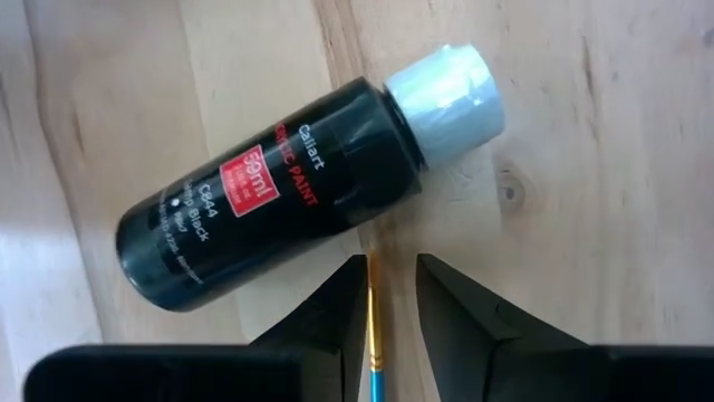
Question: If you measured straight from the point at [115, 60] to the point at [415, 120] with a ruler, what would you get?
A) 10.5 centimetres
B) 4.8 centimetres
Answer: A) 10.5 centimetres

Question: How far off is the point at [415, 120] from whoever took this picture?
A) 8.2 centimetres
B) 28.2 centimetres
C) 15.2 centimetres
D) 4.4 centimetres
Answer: A) 8.2 centimetres

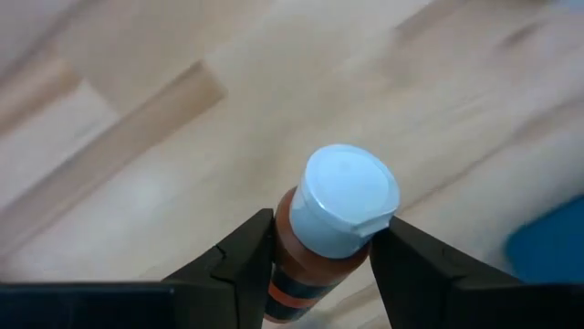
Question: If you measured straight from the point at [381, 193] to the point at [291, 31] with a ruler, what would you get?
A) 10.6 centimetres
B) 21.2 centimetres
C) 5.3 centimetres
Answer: A) 10.6 centimetres

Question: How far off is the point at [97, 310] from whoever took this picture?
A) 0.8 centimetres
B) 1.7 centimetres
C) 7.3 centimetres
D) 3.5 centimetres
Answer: D) 3.5 centimetres

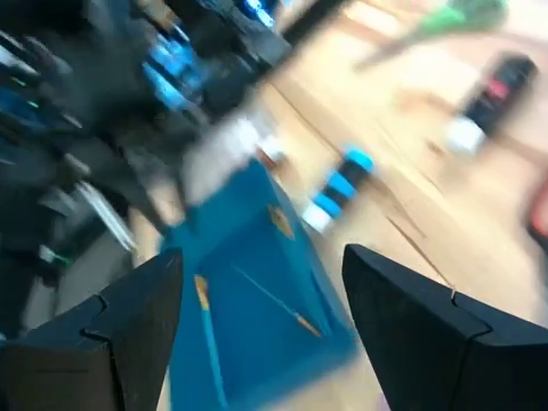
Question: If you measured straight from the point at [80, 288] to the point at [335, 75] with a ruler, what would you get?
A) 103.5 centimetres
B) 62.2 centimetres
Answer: B) 62.2 centimetres

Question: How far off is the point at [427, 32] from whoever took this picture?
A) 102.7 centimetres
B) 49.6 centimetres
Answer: B) 49.6 centimetres

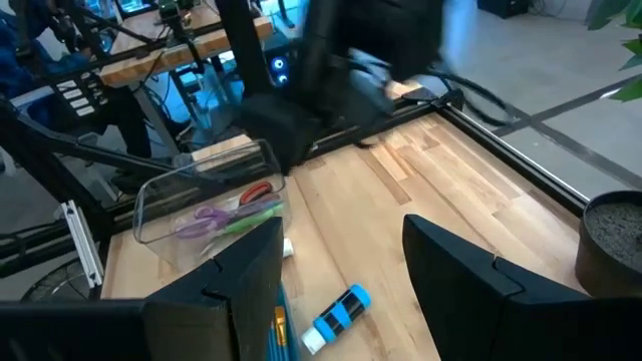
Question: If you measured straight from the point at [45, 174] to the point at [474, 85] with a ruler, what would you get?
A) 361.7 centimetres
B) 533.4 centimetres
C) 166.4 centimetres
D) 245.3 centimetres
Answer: D) 245.3 centimetres

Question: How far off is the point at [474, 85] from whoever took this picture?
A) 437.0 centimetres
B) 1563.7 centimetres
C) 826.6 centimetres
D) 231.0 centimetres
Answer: D) 231.0 centimetres

